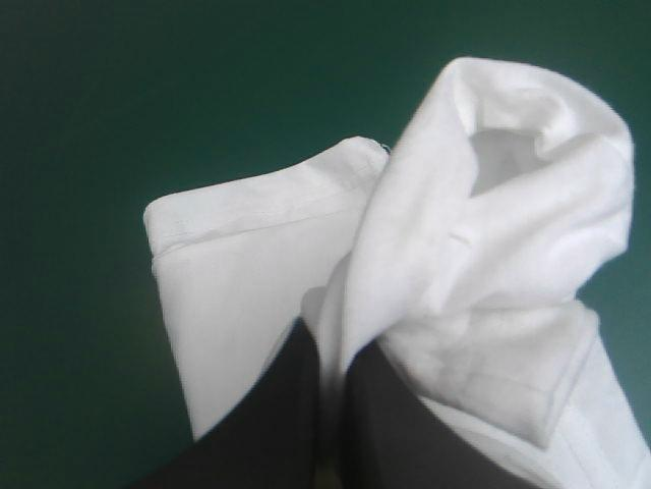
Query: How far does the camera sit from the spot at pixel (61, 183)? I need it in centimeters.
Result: about 27.8 cm
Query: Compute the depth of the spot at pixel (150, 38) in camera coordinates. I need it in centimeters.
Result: about 31.2 cm
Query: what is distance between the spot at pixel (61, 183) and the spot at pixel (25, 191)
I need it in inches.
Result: about 0.9 in
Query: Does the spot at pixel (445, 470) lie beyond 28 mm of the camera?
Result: yes
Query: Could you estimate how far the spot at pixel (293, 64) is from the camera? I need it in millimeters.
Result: about 290 mm
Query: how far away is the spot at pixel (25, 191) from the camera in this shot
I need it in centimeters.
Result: about 28.2 cm
